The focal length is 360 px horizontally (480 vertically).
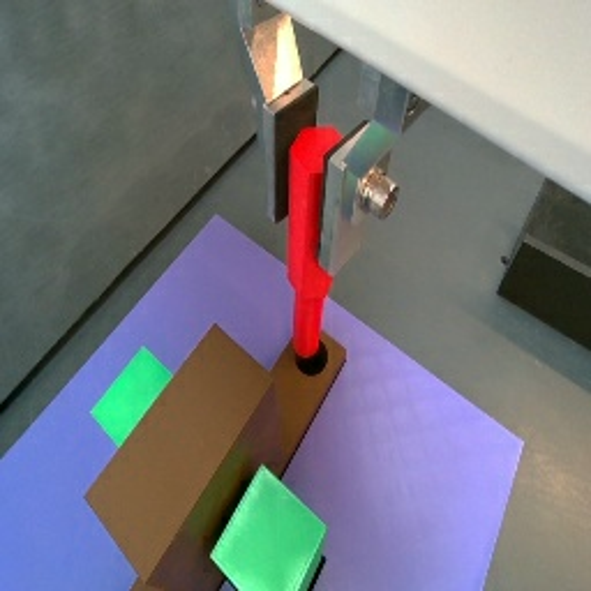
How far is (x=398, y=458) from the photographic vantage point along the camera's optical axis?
19.2cm

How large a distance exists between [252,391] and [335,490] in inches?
3.40

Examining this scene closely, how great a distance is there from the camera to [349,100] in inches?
17.25

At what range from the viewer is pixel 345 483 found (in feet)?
0.616

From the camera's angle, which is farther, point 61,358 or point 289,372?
point 61,358

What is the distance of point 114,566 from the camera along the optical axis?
0.175 metres

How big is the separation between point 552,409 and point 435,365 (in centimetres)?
8.2

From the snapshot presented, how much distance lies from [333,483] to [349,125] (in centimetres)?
32.0

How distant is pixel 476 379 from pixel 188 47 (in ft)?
1.141

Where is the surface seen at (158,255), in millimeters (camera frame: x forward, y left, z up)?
(338, 122, 30)

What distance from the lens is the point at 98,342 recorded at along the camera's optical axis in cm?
29.7

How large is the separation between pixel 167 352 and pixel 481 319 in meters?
0.241

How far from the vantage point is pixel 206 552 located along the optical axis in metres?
0.136

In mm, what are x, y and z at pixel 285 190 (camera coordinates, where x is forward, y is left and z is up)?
(154, 1, 34)

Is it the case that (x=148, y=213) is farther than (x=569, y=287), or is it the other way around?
(x=148, y=213)

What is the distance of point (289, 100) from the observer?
134 millimetres

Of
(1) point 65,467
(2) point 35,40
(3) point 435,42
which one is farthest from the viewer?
(2) point 35,40

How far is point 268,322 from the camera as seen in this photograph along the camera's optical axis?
0.769 ft

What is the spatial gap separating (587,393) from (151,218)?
0.368 metres

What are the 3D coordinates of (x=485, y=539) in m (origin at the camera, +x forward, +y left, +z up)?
(0.173, -0.096, -0.088)

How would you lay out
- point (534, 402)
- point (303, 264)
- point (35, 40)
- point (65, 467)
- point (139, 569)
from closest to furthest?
1. point (139, 569)
2. point (303, 264)
3. point (65, 467)
4. point (534, 402)
5. point (35, 40)

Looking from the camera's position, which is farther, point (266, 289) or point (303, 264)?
point (266, 289)

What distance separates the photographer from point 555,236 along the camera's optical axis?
1.017ft
